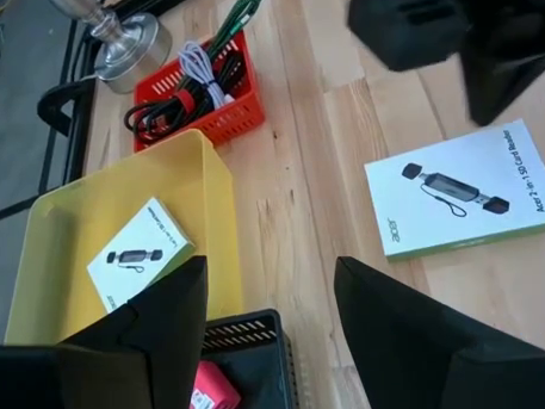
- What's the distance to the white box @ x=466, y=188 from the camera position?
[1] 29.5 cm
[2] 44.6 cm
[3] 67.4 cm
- [1]
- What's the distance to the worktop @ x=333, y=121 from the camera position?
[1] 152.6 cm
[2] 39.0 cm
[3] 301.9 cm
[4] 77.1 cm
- [2]
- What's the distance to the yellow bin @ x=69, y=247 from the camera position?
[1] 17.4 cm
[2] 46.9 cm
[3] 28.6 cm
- [2]
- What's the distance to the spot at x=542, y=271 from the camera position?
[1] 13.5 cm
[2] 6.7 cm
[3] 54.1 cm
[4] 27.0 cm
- [4]
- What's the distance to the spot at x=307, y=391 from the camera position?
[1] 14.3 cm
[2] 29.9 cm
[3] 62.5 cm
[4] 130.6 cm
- [2]
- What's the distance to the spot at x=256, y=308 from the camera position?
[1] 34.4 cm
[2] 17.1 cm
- [1]
